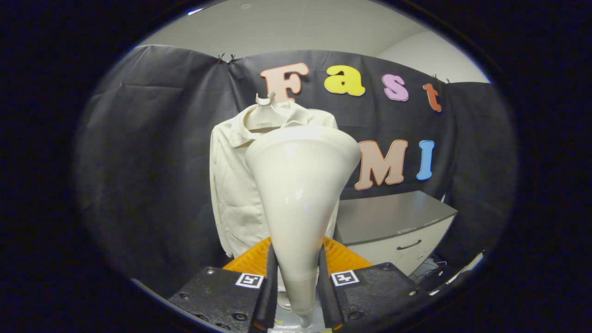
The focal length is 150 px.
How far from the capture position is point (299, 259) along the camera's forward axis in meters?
0.09

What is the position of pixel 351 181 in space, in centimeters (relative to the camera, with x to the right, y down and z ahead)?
(27.1, 7.1, 75.4)

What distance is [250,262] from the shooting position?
83 mm

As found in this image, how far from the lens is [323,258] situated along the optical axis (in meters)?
0.09

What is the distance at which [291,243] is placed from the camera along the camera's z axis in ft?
0.32

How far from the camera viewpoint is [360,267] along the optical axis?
0.07 metres

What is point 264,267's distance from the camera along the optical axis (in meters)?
0.08

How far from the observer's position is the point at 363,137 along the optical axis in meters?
0.70

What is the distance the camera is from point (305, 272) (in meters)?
0.09

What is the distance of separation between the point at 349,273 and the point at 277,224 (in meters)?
0.07

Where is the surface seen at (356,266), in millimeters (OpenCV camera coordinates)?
(38, 75, 74)
